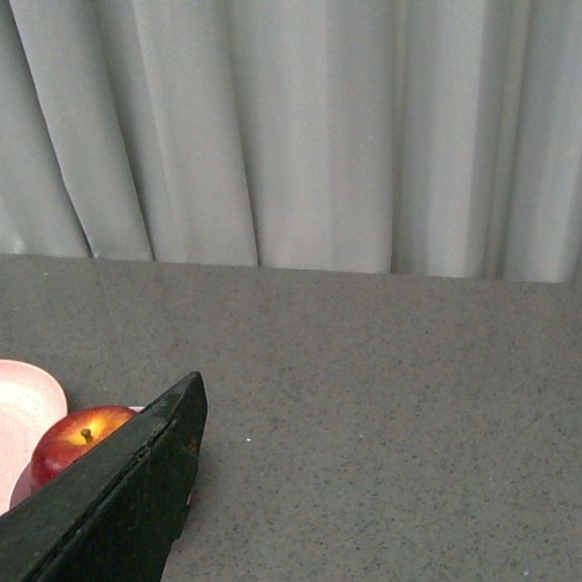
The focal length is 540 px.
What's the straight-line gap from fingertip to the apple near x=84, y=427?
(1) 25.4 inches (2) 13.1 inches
2
